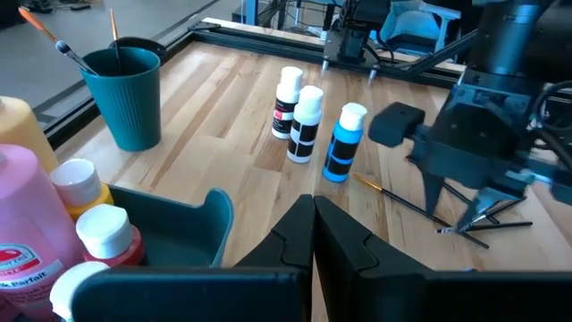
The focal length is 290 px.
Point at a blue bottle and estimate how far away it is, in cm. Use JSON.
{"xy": [349, 129], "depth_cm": 32.3}
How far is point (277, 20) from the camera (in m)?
2.736
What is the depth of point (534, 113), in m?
0.217
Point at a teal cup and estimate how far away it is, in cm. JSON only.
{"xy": [123, 88], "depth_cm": 29.9}
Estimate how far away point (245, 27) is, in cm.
75.5
